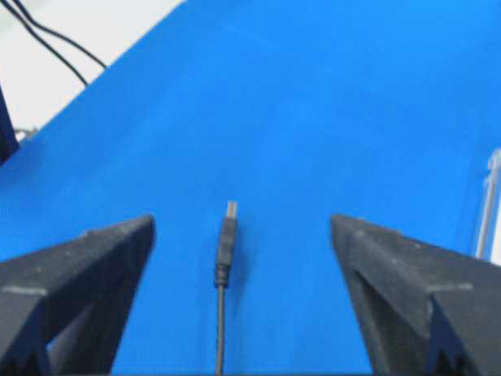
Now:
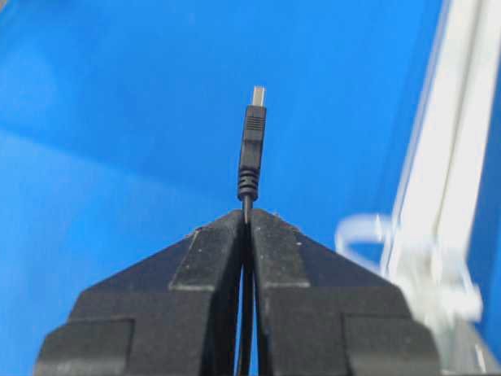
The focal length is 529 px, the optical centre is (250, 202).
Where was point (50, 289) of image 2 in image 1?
out of view
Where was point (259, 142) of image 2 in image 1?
moved
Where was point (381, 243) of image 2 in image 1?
out of view
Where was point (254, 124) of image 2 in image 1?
moved
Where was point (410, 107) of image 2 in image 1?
out of view
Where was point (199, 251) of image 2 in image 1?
on the gripper
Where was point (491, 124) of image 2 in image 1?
out of view
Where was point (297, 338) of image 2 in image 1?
on the gripper
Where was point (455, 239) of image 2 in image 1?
out of view
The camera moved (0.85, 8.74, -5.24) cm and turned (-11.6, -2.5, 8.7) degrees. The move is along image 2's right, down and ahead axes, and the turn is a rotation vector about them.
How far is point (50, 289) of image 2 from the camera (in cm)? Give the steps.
Same point in image 1: out of view, so can't triangulate
Estimated depth ~ 24.0 cm
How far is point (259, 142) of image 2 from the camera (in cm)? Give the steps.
Same point in image 1: it moved, so can't triangulate
Estimated depth ~ 16.5 cm
